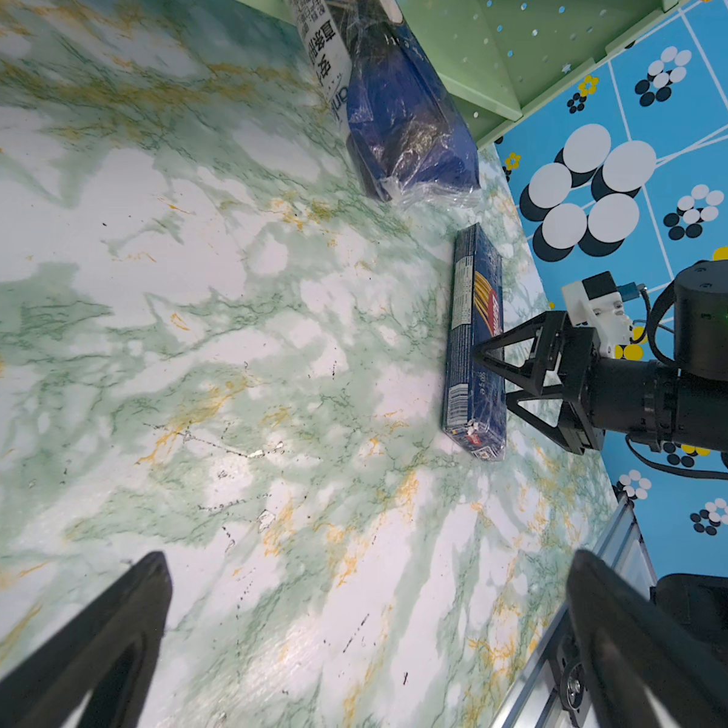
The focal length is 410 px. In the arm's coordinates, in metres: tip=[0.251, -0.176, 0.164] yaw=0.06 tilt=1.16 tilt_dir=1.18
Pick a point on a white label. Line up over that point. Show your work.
White label: pixel (315, 23)
Spot straight below the gripper: (133, 577)
Gap right in the picture ≈ -0.024 m (measured parallel to the ground, though from here the point appears right of the landing spot)
Gap up in the picture ≈ 0.199 m
Picture right, in the arm's axes = (cos(yaw), sin(yaw)) = (cos(0.06), sin(0.06)) = (0.998, 0.060)
Picture up, in the arm's axes = (-sin(yaw), cos(yaw)) = (-0.060, 0.998)
Move = gap right × picture right + gap up × picture up = -0.024 × (0.998, 0.060) + 0.199 × (-0.060, 0.998) = (-0.036, 0.197) m
New position = tip + move = (0.251, -0.176) + (-0.036, 0.197) = (0.215, 0.021) m
Distance to move = √((-0.036)² + 0.197²) = 0.200 m
Lined up before the move (within 0.02 m)? 0.200 ≥ 0.02, so no
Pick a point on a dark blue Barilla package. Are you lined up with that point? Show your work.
Dark blue Barilla package: pixel (472, 400)
Spot straight below the gripper: (133, 577)
Gap right in the picture ≈ 0.253 m
Gap up in the picture ≈ 0.137 m
Picture right, in the arm's axes = (cos(yaw), sin(yaw)) = (cos(0.06), sin(0.06)) = (0.998, 0.060)
Picture up, in the arm's axes = (-sin(yaw), cos(yaw)) = (-0.060, 0.998)
Move = gap right × picture right + gap up × picture up = 0.253 × (0.998, 0.060) + 0.137 × (-0.060, 0.998) = (0.244, 0.152) m
New position = tip + move = (0.251, -0.176) + (0.244, 0.152) = (0.495, -0.024) m
Distance to move = √(0.244² + 0.152²) = 0.287 m
Lined up (within 0.02 m)? 0.287 ≥ 0.02, so no
